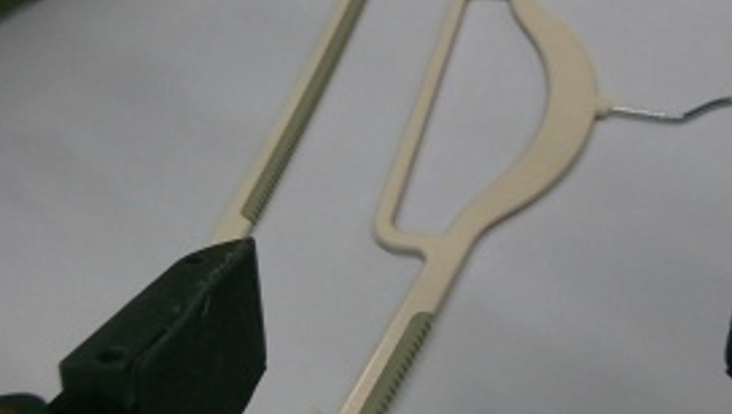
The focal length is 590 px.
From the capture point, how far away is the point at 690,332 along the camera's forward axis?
6.36 inches

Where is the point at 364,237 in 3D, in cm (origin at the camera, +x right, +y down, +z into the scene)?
(0.0, 1.1, 20.6)

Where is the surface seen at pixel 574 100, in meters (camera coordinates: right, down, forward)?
(0.083, -0.042, 0.225)

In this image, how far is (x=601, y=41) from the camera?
0.807 ft

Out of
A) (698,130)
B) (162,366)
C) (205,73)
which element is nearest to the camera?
(162,366)

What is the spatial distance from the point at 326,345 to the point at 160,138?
0.13m

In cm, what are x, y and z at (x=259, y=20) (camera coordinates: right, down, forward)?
(-5.1, -9.1, 29.8)

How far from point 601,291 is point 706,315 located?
1.24 inches

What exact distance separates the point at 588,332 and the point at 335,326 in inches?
3.08

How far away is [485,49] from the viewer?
0.26m

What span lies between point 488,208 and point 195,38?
0.18 meters

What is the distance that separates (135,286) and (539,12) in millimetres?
203

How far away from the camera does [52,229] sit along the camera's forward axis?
0.23 m

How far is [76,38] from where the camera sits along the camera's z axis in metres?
0.31

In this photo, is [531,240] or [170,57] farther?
[170,57]

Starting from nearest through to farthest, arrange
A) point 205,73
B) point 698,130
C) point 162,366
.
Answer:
point 162,366 → point 698,130 → point 205,73

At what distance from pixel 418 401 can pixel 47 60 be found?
25.2cm

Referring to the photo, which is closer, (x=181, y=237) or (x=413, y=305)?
(x=413, y=305)

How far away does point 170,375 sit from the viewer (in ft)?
0.23

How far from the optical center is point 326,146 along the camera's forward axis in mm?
237

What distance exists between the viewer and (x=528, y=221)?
197 mm

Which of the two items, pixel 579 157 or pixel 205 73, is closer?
pixel 579 157

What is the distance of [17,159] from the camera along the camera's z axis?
26.4 centimetres
